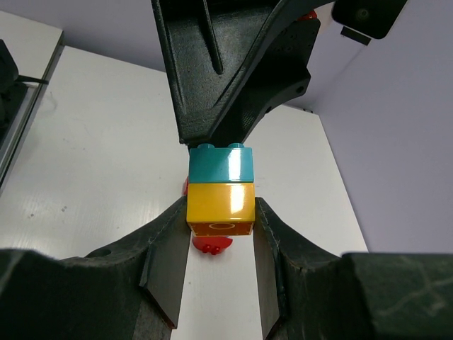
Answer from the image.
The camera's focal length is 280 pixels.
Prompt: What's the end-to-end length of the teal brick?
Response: Approximately 3.1 centimeters.

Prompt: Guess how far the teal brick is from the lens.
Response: It's 13.4 centimeters away.

